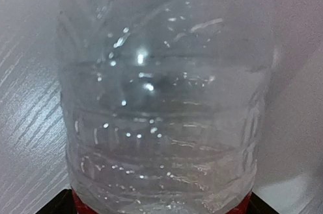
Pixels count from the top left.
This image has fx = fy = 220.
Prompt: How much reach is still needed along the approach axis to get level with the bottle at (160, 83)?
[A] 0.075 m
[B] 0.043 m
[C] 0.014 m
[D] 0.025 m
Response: D

